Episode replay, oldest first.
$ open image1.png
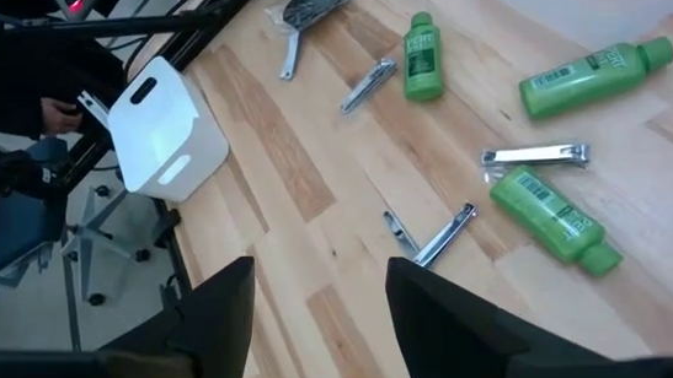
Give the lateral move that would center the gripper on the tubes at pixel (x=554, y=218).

Right 19.8cm.

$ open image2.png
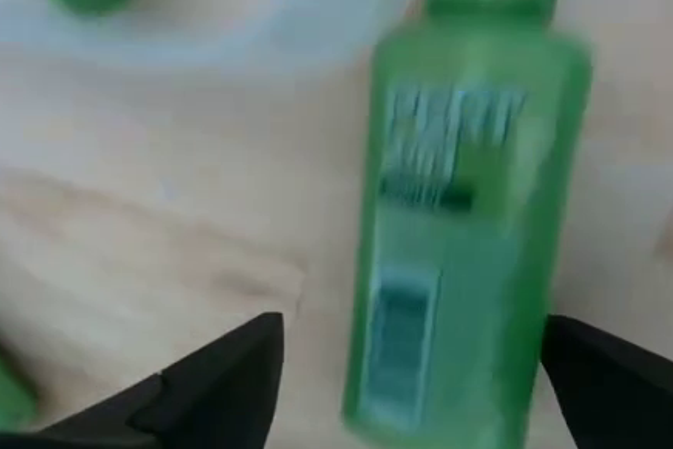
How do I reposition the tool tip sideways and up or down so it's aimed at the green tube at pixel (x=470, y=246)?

Right 0.6cm, up 2.7cm.

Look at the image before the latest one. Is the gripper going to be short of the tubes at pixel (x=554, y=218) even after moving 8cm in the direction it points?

Yes.

